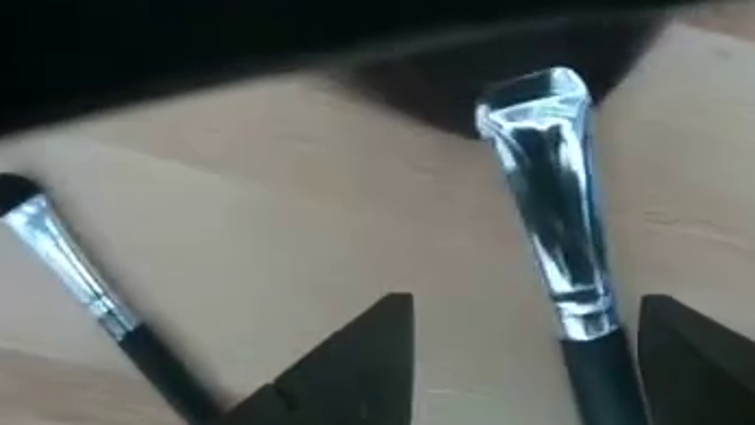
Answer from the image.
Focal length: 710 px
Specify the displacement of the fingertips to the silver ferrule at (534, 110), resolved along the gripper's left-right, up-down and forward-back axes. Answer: 0.0cm right, 3.2cm up and 1.2cm forward
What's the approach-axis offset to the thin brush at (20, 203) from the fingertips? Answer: 2.7cm
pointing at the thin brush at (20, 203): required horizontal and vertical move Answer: 9.4cm left and 1.1cm up
